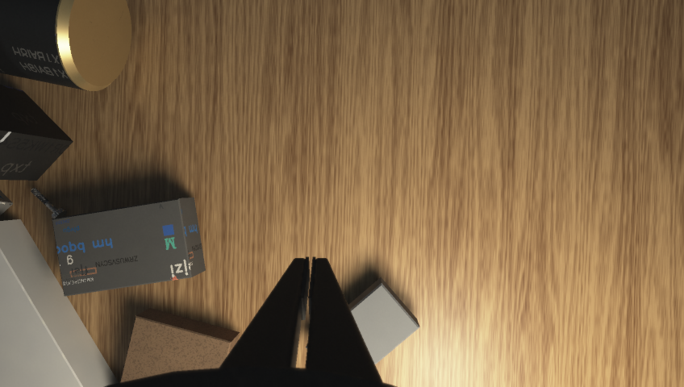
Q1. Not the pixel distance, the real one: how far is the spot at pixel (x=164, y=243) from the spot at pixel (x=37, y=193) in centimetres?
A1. 10.9 cm

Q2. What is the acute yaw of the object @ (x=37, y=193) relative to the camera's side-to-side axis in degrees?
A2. 42°

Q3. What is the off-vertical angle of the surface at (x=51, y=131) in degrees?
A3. 0°

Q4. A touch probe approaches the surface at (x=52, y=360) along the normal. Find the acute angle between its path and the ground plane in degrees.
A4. 90°

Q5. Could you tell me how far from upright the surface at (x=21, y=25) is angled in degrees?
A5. 71°

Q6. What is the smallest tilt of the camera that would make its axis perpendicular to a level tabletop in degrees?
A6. 4°

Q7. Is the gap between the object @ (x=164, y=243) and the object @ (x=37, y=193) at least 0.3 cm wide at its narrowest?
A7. Yes

